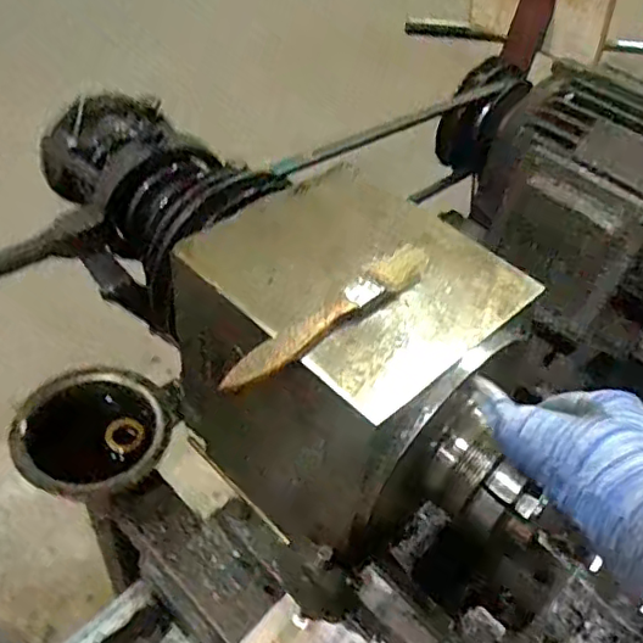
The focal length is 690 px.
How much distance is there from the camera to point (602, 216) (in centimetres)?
54.8

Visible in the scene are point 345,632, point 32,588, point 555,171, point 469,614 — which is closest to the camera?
point 469,614

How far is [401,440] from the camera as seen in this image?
0.36m

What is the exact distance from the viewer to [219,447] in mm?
547

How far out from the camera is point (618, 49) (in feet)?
3.56

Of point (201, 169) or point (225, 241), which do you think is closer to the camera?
point (225, 241)

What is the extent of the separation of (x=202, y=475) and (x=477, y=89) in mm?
475

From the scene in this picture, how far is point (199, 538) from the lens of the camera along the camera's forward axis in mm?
611

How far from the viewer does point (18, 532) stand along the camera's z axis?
1.31m

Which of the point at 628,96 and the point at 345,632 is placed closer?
the point at 345,632

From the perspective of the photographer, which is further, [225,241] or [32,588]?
[32,588]

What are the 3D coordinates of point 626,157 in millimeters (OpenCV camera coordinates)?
(258, -139, 581)

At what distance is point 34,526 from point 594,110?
1.20m

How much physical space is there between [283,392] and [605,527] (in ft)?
1.08

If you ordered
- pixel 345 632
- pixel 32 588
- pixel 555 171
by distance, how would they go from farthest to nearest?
pixel 32 588
pixel 555 171
pixel 345 632

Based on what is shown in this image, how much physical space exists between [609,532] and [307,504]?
1.198ft

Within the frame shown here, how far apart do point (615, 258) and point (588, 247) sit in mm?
23

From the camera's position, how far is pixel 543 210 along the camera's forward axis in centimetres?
56.9

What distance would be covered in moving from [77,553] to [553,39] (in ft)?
3.85

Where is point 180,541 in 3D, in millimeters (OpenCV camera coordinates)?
(-125, 196, 611)

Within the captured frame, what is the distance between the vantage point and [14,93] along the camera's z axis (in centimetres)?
74.9

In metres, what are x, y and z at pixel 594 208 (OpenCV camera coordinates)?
(0.220, -0.091, 0.552)

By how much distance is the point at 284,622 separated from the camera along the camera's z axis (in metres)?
0.54
